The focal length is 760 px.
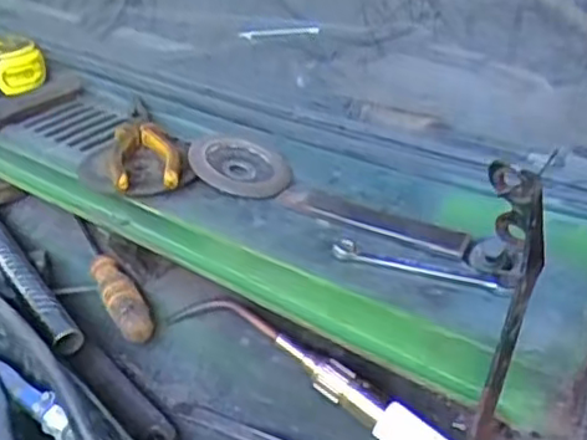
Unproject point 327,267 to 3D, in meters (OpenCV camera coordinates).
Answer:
(0.023, 0.032, 0.515)

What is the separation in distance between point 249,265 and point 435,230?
0.453 ft

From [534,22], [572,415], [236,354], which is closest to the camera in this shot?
[572,415]

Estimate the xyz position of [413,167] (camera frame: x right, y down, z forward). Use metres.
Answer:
(0.095, -0.042, 0.604)

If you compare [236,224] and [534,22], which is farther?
[534,22]

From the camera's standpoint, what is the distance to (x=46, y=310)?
1.812ft

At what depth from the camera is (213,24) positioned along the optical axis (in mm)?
752

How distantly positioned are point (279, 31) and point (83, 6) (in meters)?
0.273

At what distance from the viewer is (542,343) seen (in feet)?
1.548

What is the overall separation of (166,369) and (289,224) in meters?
0.142

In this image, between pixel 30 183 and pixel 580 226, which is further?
pixel 30 183

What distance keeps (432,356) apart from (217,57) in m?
0.375

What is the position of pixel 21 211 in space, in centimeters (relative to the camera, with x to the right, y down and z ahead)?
(-25.3, -0.8, 72.0)

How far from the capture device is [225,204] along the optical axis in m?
0.577

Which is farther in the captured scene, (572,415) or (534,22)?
(534,22)

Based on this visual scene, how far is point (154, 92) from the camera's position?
705mm

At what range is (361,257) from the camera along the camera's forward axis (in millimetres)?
525

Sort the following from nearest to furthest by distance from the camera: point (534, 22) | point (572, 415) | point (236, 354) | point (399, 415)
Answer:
point (572, 415) → point (399, 415) → point (236, 354) → point (534, 22)

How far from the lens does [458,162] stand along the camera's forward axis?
1.965 ft

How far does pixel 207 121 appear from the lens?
67.8 cm

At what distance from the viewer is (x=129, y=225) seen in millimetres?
584

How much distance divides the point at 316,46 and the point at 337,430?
338 mm

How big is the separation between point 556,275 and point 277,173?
0.745ft
